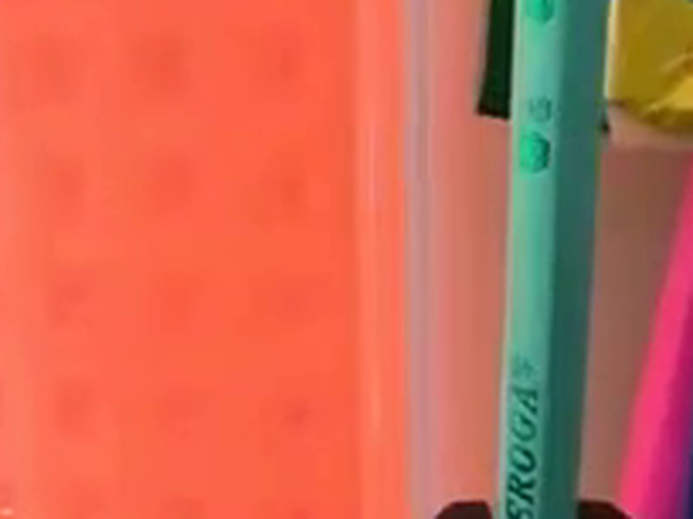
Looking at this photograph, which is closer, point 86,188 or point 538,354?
point 538,354

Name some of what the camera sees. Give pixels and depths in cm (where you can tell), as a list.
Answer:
- teal pencil (528, 150)
- pink-red stick (691, 327): 12.0 cm

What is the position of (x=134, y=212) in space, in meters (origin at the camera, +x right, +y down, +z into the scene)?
(-0.029, -0.006, 0.160)

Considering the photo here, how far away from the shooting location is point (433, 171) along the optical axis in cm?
14.4

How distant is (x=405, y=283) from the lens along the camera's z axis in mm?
146

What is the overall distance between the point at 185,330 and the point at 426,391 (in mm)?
36

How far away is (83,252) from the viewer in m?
0.162

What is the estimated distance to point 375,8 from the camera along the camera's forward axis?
14.5 centimetres

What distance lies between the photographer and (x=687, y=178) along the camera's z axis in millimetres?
130

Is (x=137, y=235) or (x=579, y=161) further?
(x=137, y=235)

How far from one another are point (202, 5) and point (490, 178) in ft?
0.151

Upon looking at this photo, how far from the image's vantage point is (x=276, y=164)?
152 mm

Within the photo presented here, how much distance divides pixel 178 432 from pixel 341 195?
42 millimetres

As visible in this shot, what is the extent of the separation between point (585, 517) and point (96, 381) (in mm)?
89

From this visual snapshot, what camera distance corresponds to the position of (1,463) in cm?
16.9

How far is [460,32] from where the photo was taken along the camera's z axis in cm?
14.0

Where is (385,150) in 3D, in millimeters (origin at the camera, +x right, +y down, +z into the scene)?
(6, -14, 146)
